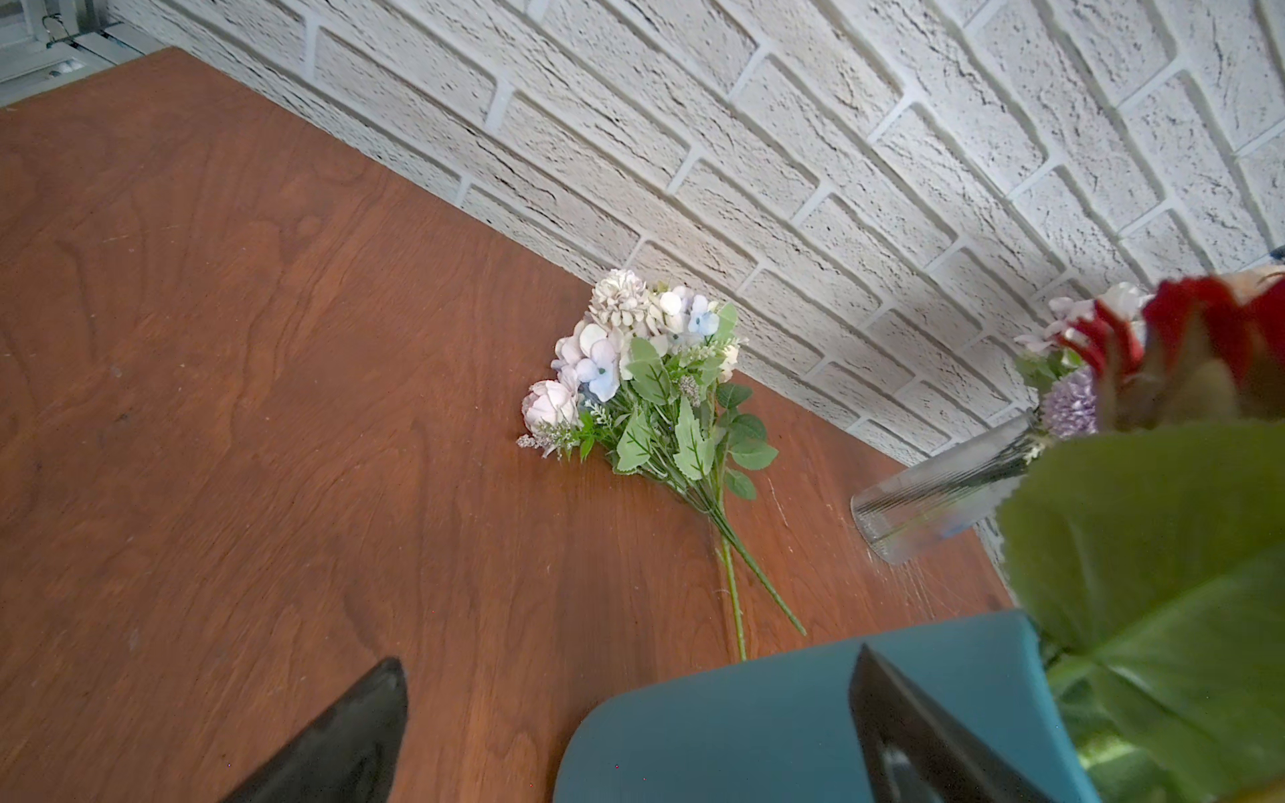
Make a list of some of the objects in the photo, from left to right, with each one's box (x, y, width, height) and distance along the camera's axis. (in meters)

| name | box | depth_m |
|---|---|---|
| artificial flower bouquet | [518, 270, 288, 390] | 0.335 |
| purple flower | [576, 338, 44, 66] | 0.329 |
| purple flower | [688, 294, 31, 43] | 0.373 |
| clear glass vase | [851, 414, 186, 150] | 0.487 |
| purple flower | [1041, 367, 57, 73] | 0.325 |

